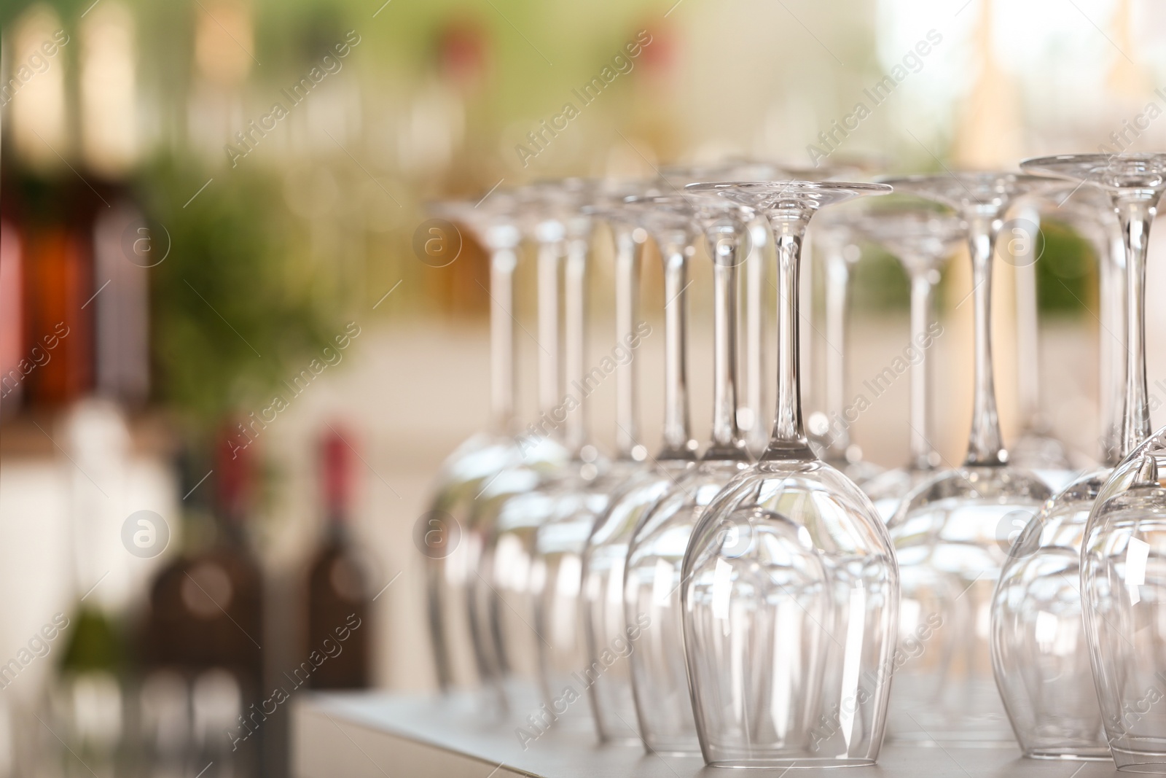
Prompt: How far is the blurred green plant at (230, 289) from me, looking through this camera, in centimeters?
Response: 259.3 centimeters.

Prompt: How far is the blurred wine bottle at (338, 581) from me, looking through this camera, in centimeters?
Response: 257.8 centimeters.

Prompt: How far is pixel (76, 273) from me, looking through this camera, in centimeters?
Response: 239.5 centimeters.

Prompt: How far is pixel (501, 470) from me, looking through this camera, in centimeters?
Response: 163.6 centimeters.

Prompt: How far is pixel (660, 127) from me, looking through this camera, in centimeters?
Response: 287.9 centimeters.

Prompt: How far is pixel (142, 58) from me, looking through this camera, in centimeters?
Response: 265.1 centimeters.

